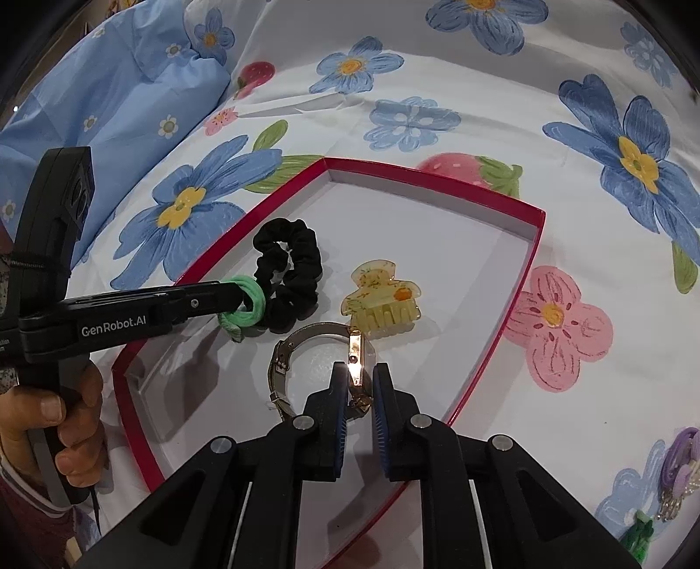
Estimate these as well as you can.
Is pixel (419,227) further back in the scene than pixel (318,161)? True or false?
False.

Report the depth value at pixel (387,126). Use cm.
27.6 centimeters.

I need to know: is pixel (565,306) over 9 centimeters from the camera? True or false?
True.

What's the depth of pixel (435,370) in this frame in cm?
13.4 centimeters.

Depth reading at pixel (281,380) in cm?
14.7 centimeters.

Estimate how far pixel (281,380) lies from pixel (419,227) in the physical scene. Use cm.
14.3 centimeters.

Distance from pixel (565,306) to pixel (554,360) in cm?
3.9 centimeters.

